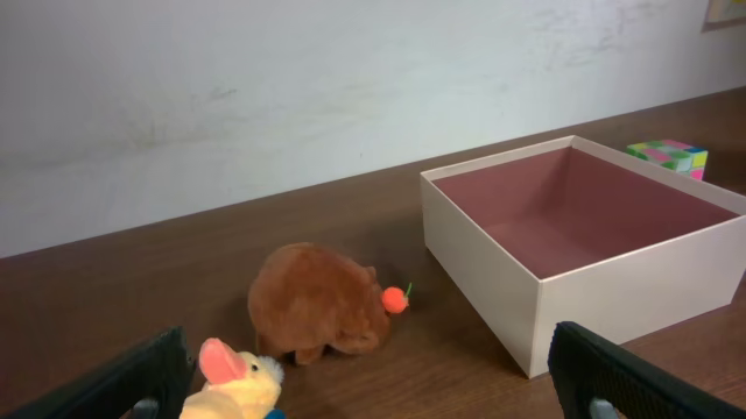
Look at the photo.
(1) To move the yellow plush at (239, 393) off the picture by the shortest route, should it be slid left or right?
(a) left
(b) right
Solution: (a) left
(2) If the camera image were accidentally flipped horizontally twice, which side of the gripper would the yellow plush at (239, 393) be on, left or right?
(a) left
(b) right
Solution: (a) left
